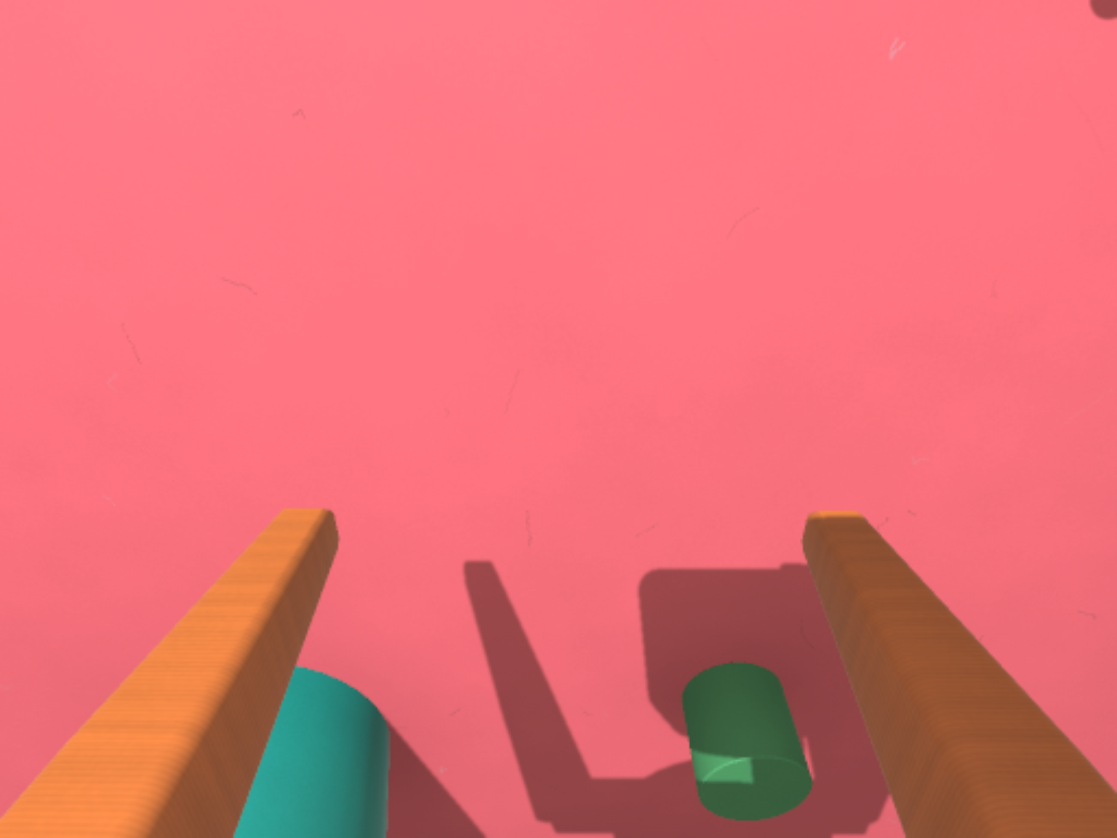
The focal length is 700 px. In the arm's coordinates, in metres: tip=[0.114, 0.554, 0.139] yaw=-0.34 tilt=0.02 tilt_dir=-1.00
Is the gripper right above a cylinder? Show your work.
Cylinder: at (745, 743)
Where the gripper would land: (565, 366)
Offset right in the picture ≈ 0.044 m
Offset up in the picture ≈ -0.092 m
Picture right, in the arm's axes = (cos(yaw), sin(yaw)) = (cos(-0.34), sin(-0.34)) = (0.943, -0.333)
Picture up, in the arm's axes = (-sin(yaw), cos(yaw)) = (0.333, 0.943)
Move = offset right × picture right + offset up × picture up = 0.044 × (0.943, -0.333) + (-0.092) × (0.333, 0.943) = (0.011, -0.101) m
Goal = tip + move = (0.114, 0.554) + (0.011, -0.101) = (0.125, 0.453) m
Distance to move = √(0.011² + (-0.101)²) = 0.102 m
Lined up (within 0.02 m)? 0.102 ≥ 0.02, so no
